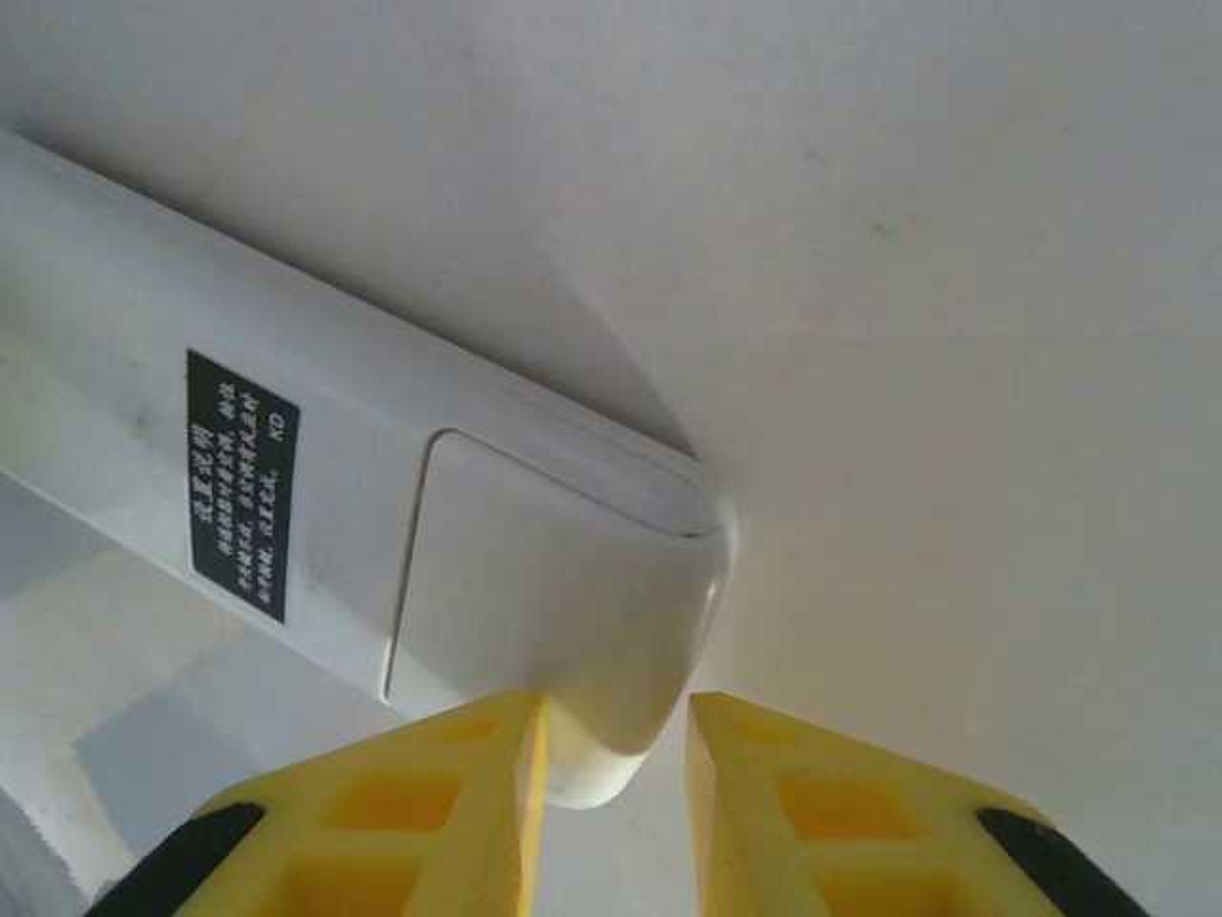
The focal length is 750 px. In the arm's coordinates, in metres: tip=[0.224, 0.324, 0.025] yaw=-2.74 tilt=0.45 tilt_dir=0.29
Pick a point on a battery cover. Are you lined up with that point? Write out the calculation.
Battery cover: pixel (545, 583)
Where the gripper would land: (618, 726)
Gap right in the image ≈ -0.007 m
Gap up in the image ≈ 0.022 m
Image right, in the arm's axes = (cos(yaw), sin(yaw)) = (cos(-2.74), sin(-2.74)) = (-0.920, -0.391)
Image up, in the arm's axes = (-sin(yaw), cos(yaw)) = (0.391, -0.920)
Move = gap right × image right + gap up × image up = -0.007 × (-0.920, -0.391) + 0.022 × (0.391, -0.920) = (0.015, -0.018) m
Target = tip + move = (0.224, 0.324) + (0.015, -0.018) = (0.239, 0.306) m
Distance to move = √(0.015² + (-0.018)²) = 0.023 m
Lined up (within 0.02 m)? 0.023 ≥ 0.02, so no
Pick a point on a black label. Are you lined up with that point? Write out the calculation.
Black label: pixel (243, 482)
Where the gripper would land: (618, 726)
Gap right in the image ≈ -0.050 m
Gap up in the image ≈ 0.028 m
Image right, in the arm's axes = (cos(yaw), sin(yaw)) = (cos(-2.74), sin(-2.74)) = (-0.920, -0.391)
Image up, in the arm's axes = (-sin(yaw), cos(yaw)) = (0.391, -0.920)
Move = gap right × image right + gap up × image up = -0.050 × (-0.920, -0.391) + 0.028 × (0.391, -0.920) = (0.057, -0.006) m
Target = tip + move = (0.224, 0.324) + (0.057, -0.006) = (0.281, 0.318) m
Distance to move = √(0.057² + (-0.006)²) = 0.057 m
Lined up (within 0.02 m)? 0.057 ≥ 0.02, so no
